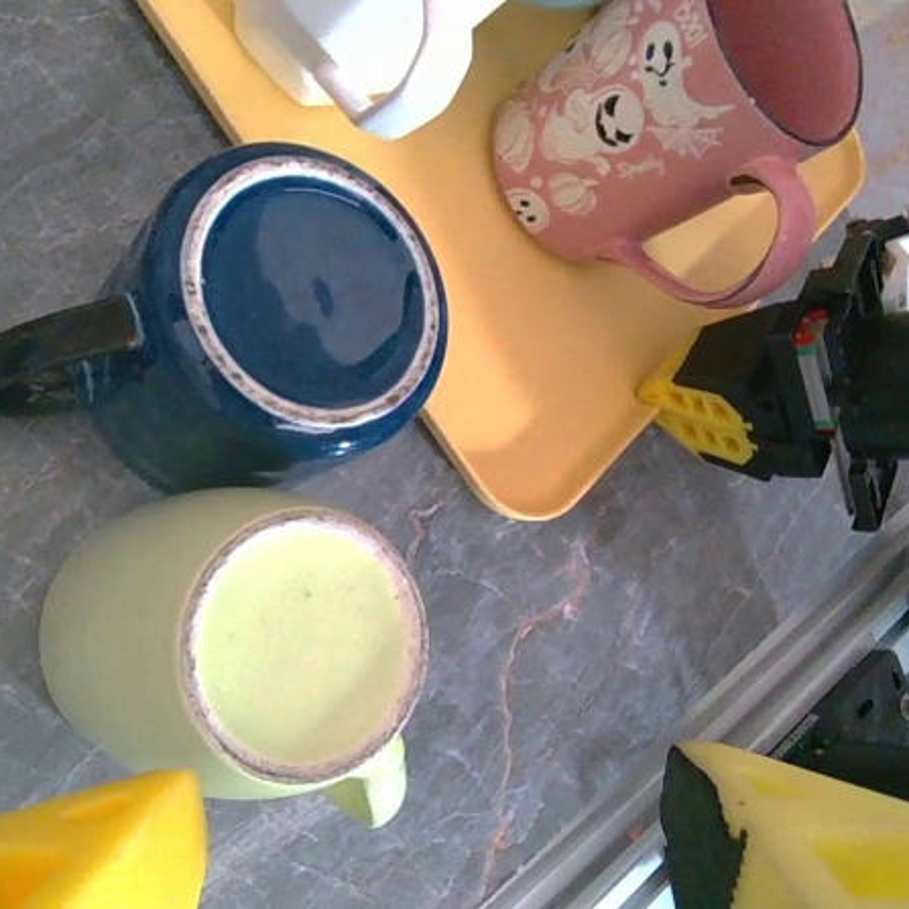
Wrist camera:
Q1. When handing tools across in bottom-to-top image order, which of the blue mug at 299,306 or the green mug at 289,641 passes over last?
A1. the blue mug

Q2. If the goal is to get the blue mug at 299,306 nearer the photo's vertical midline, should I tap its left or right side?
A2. left

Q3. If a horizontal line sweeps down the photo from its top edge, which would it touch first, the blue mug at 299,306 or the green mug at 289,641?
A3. the blue mug

